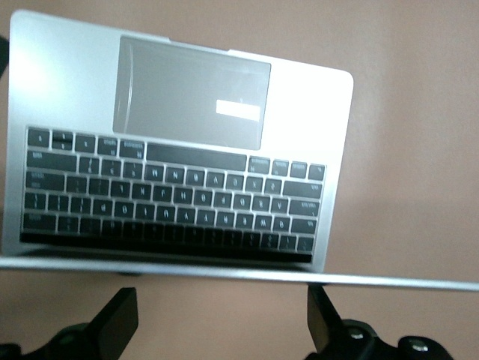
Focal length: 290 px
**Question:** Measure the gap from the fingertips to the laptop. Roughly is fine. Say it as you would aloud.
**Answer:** Fifteen centimetres.

